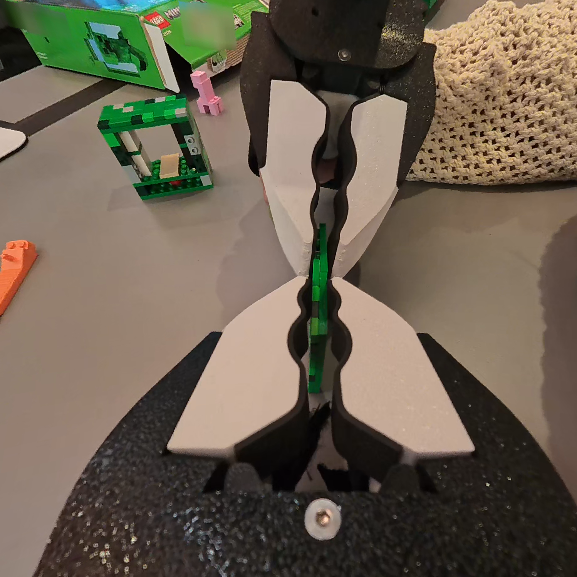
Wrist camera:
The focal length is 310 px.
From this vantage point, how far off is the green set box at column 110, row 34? 16.8 in.
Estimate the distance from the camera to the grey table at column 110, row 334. 8.2 in.
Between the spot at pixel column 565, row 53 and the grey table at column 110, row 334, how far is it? 14.1 in.
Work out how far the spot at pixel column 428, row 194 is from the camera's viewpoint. 10.1 in.
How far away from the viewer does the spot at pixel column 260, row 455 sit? 2.6 in.
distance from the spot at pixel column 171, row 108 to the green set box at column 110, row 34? 10.9 in.
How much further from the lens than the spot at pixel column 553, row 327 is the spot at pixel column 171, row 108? 3.3 in.
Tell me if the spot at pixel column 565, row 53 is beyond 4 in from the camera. Yes.
